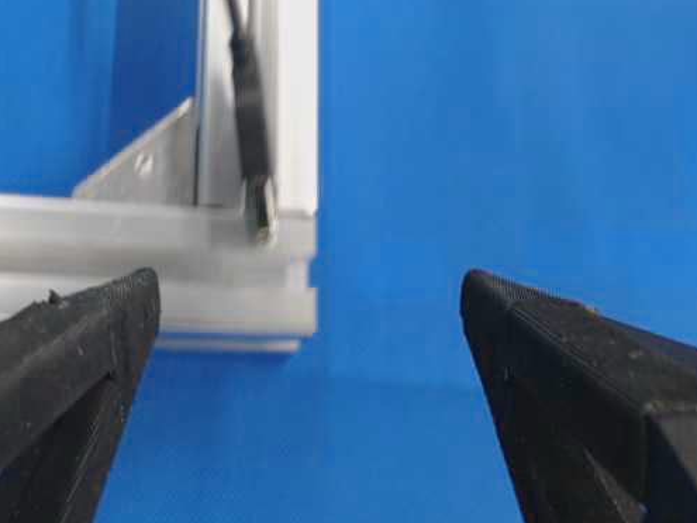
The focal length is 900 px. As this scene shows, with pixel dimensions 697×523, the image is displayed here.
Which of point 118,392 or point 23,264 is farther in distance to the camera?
point 23,264

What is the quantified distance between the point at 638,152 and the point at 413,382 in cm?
11.2

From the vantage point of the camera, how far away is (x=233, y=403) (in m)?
0.239

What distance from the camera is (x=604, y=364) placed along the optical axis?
0.336 ft

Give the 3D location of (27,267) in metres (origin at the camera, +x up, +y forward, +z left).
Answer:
(-0.001, 0.211, 0.077)

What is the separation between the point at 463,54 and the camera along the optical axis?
11.43 inches

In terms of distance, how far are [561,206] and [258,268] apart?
4.33 inches

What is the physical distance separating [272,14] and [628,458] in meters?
0.178

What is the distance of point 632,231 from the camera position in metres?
0.289

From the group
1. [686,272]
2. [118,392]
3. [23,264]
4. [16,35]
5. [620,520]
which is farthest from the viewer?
[686,272]

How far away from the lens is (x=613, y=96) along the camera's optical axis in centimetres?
30.2

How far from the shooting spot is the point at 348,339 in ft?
0.830

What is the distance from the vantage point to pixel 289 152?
0.230m

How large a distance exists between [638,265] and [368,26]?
113 mm

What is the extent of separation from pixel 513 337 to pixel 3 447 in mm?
70

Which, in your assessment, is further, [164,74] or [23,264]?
[164,74]

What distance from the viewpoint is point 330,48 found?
0.277 meters

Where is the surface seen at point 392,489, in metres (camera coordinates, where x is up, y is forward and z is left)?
(-0.062, 0.244, -0.012)

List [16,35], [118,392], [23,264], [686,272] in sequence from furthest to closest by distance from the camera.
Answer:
[686,272], [16,35], [23,264], [118,392]

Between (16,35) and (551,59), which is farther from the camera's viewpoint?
(551,59)

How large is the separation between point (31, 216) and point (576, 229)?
0.164m

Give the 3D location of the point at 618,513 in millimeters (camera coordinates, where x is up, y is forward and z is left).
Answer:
(-31, 114, -34)

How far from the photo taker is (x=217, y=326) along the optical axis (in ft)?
0.718
